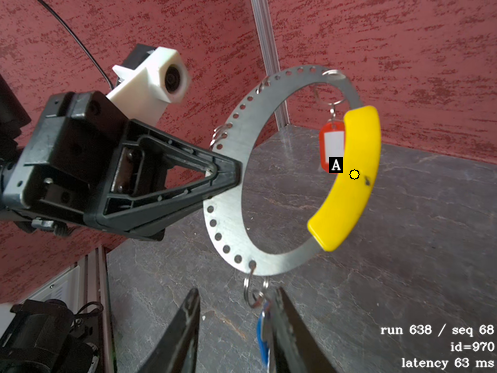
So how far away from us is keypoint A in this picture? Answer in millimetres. 110mm
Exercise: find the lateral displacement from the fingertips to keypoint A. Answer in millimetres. 66mm right
